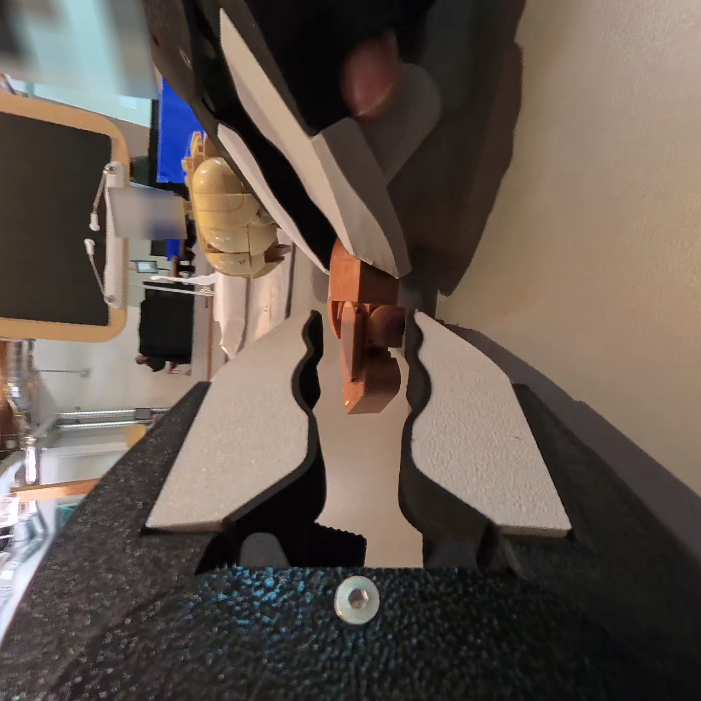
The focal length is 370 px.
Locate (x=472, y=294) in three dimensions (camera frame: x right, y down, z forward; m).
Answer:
(0.046, -0.021, 0.136)

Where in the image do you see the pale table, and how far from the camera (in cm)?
(637,146), 8.9 cm

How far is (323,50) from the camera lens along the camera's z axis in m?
0.106

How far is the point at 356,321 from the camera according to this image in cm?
13.5

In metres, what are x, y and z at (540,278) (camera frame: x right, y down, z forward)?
(0.059, -0.022, 0.111)

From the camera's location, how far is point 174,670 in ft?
0.143

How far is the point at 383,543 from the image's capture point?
7.18 inches

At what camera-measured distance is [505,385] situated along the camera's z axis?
3.58 inches

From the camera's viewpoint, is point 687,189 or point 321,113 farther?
point 321,113

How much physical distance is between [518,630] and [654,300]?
8.0cm

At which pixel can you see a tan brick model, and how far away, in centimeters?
(228,223), 18.8 centimeters

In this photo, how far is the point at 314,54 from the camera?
105 millimetres

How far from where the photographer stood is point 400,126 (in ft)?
0.419

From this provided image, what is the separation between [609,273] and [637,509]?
6.0 cm

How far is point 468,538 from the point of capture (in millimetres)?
63

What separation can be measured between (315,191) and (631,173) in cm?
9.1

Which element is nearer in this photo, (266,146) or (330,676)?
(330,676)

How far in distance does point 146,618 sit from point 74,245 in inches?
26.99
